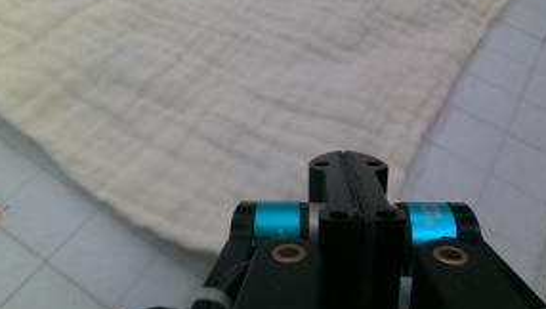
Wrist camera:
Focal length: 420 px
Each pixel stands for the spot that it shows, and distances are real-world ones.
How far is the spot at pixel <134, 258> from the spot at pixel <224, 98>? 6.2 cm
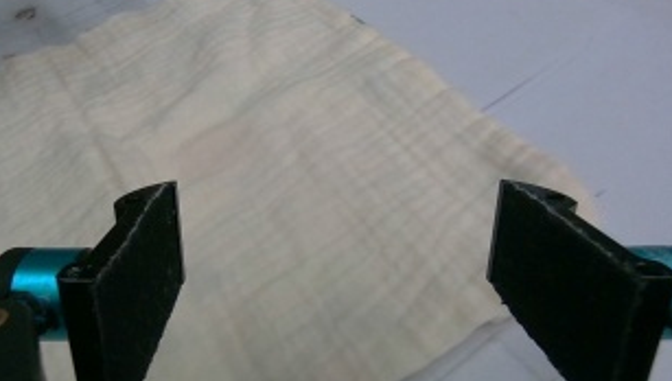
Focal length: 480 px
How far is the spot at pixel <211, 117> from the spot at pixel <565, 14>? 19.2 cm
